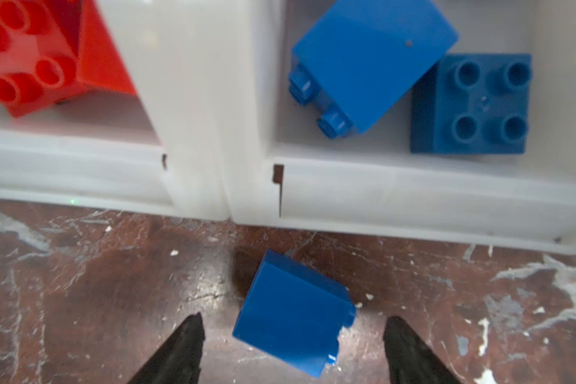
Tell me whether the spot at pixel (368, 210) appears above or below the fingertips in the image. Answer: above
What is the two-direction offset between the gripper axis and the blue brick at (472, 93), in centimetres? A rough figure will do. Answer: right: 6; up: 7
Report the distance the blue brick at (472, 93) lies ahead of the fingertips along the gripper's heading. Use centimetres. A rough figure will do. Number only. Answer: 3
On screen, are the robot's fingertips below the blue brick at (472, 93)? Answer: yes
